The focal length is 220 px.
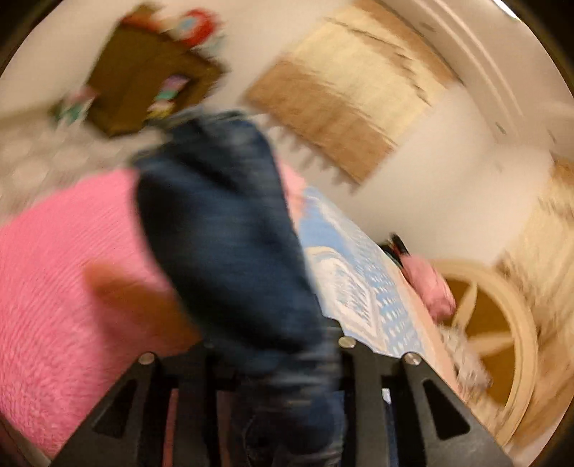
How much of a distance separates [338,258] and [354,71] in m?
1.991

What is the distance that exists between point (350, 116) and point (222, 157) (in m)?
2.203

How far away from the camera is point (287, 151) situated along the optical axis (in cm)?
207.5

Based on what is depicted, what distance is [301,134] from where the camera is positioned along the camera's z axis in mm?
1909

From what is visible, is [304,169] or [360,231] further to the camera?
[304,169]

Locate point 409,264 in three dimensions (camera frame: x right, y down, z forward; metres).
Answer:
(1.054, 0.158, 1.557)

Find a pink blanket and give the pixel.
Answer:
[65,287]

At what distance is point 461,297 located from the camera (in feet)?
4.292

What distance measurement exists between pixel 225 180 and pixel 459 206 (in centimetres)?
301.4

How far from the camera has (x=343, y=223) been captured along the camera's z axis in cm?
120.5

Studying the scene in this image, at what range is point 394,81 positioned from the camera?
4.993 feet

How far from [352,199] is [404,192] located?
622 millimetres

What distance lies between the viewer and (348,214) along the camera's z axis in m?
2.314

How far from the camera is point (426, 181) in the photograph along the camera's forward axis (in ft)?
6.535

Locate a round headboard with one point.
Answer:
(484, 316)

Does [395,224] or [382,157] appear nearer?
[382,157]

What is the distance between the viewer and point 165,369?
0.064 meters

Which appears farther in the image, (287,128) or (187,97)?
(287,128)

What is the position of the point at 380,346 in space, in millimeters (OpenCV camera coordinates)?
(273, 274, 504)
